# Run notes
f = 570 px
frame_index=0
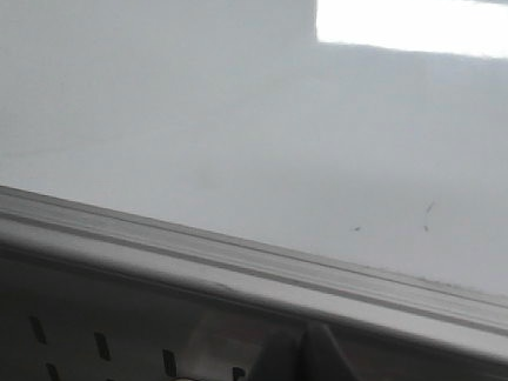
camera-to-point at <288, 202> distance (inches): 8.3
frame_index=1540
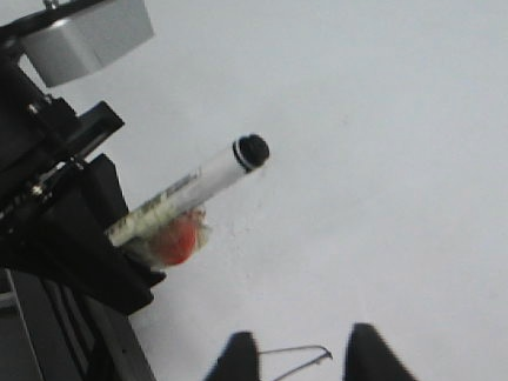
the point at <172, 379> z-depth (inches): 15.3
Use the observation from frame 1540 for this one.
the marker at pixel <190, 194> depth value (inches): 10.7
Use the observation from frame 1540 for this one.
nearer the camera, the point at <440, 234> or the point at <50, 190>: point at <50, 190>
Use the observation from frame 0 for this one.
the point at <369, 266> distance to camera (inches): 7.7
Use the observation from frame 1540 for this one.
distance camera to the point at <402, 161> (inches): 15.4
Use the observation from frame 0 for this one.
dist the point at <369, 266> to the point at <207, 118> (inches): 3.2
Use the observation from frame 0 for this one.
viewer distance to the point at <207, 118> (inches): 8.6
